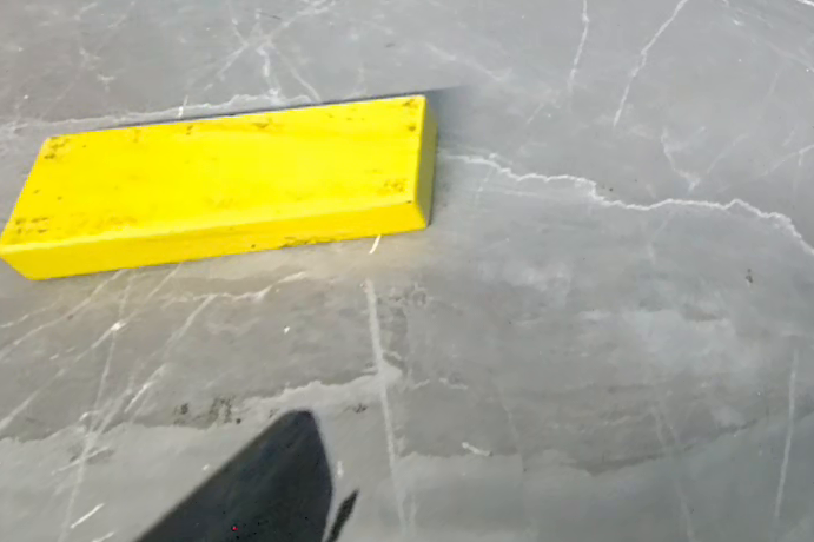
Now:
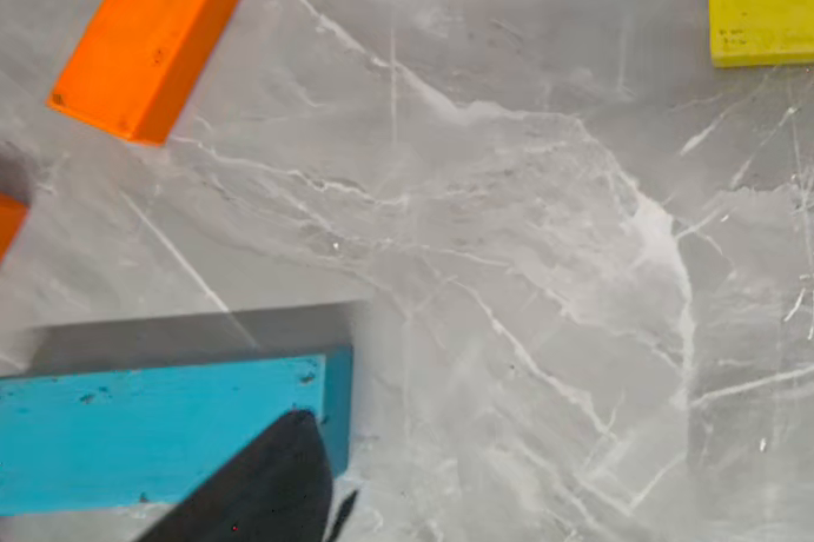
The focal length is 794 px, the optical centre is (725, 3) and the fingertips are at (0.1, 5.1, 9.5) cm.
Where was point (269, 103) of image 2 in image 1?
out of view
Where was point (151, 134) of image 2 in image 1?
out of view
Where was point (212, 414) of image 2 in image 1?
out of view
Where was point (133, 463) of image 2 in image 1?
out of view
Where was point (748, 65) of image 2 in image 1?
[75, 272]
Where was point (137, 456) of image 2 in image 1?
out of view
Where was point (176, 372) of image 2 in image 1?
out of view
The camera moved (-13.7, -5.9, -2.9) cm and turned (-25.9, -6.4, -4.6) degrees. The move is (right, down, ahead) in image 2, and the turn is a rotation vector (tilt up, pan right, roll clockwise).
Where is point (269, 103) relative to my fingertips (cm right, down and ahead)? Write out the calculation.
Same point in image 1: out of view, so can't triangulate
Estimated depth ≈ 23.6 cm
Right of the camera ≈ -13.6 cm
Down from the camera ≈ 2.8 cm
Offset = (right, down, depth) - fingertips = (-13.6, 2.8, 23.6) - (0.1, 5.1, 9.5) = (-13.7, -2.3, 14.1) cm
Between the fingers? no
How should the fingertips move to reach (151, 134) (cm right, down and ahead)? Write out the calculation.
Same point in image 1: out of view, so can't triangulate
Estimated depth ≈ 22.6 cm
Right of the camera ≈ -16.4 cm
Down from the camera ≈ 3.5 cm
Offset = (right, down, depth) - fingertips = (-16.4, 3.5, 22.6) - (0.1, 5.1, 9.5) = (-16.5, -1.6, 13.1) cm
Between the fingers? no
